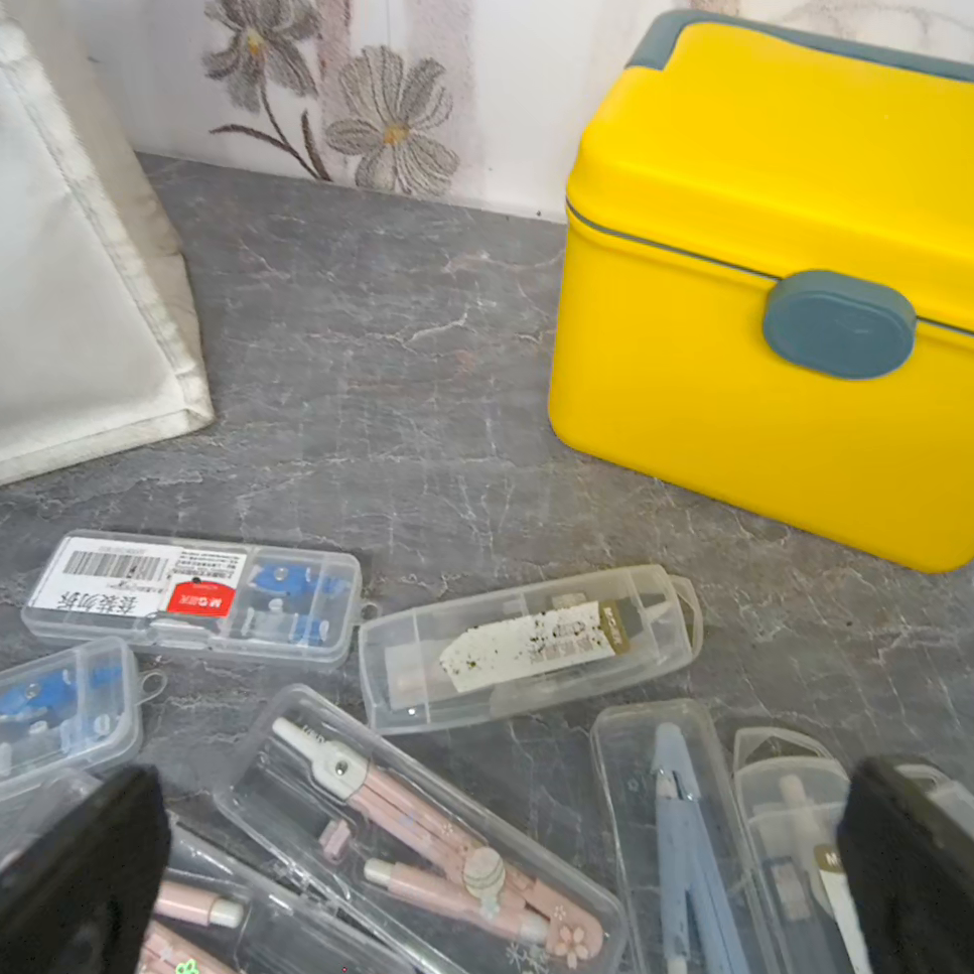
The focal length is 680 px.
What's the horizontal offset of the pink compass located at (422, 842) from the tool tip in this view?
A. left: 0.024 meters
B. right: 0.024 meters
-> A. left: 0.024 meters
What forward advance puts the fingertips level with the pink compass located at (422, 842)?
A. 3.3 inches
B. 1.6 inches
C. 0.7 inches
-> A. 3.3 inches
